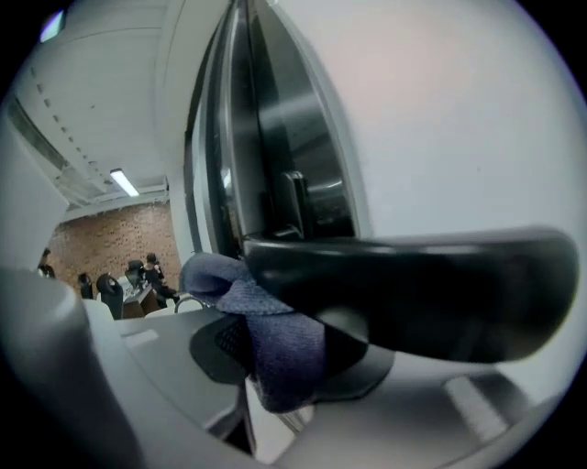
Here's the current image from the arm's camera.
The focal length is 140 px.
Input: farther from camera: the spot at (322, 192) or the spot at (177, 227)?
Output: the spot at (177, 227)
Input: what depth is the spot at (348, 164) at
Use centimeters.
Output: around 8.1 centimetres
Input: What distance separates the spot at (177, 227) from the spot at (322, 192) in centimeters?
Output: around 267.9 centimetres
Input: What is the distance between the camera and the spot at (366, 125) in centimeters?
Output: around 7.2 centimetres
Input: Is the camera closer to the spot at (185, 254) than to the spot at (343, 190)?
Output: no
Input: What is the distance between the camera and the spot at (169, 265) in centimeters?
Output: around 254.9 centimetres
